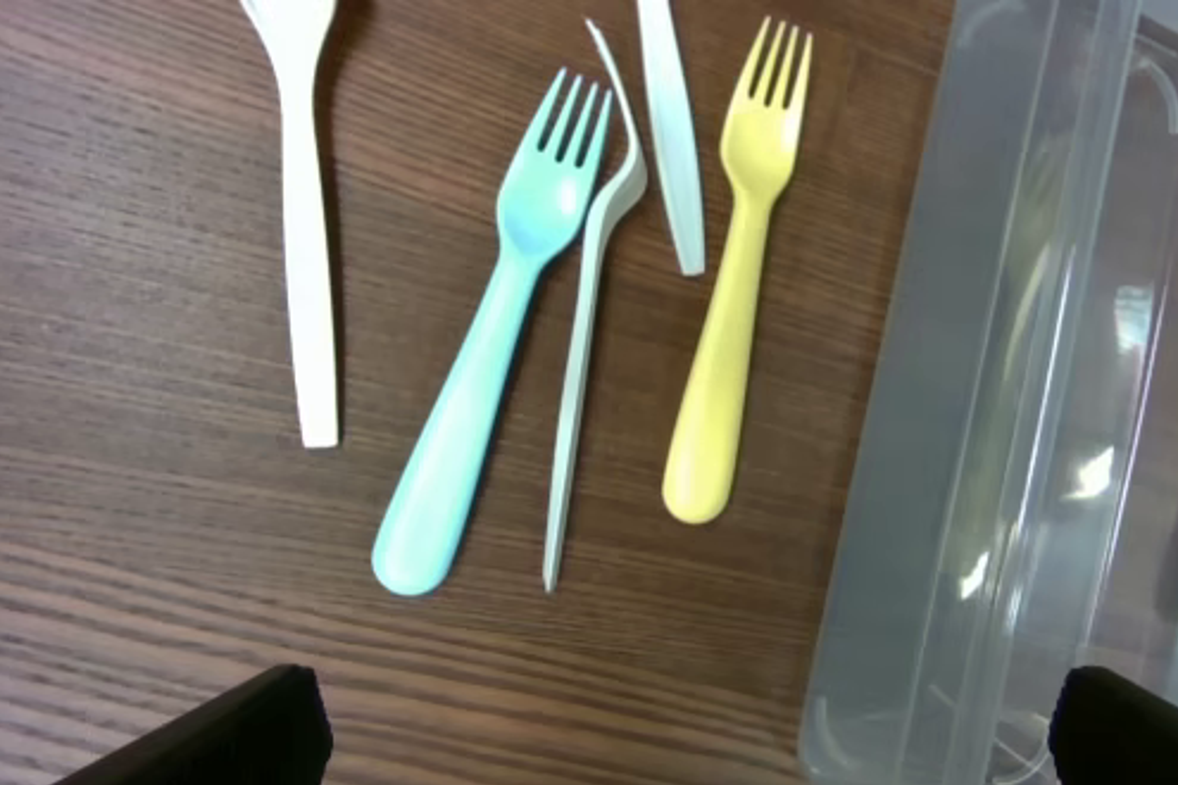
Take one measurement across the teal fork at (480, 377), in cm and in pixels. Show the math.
Physical size ≈ 15.3 cm
Edges: (404, 593), (575, 111)
Apparent size = √((575 - 404)² + (593 - 111)²) = 511 px
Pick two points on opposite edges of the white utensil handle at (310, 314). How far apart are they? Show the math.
Physical size ≈ 10.1 cm
Edges: (293, 83), (320, 446)
Apparent size = √((320 - 293)² + (446 - 83)²) = 364 px
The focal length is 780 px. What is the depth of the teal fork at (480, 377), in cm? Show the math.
Depth = focal length · physical size / apparent size = 780 · 15.3 / 511 = 23.4 cm
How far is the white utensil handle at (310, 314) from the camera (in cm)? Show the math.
Depth = focal length · physical size / apparent size = 780 · 10.1 / 364 = 21.6 cm
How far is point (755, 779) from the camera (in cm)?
25.7
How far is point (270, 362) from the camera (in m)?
0.22
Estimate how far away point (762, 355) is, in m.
0.26
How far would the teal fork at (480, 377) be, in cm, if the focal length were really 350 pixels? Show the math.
Depth = focal length · physical size / apparent size = 350 · 15.3 / 511 = 10.5 cm
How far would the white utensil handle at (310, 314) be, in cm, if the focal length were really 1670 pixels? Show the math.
Depth = focal length · physical size / apparent size = 1670 · 10.1 / 364 = 46.3 cm
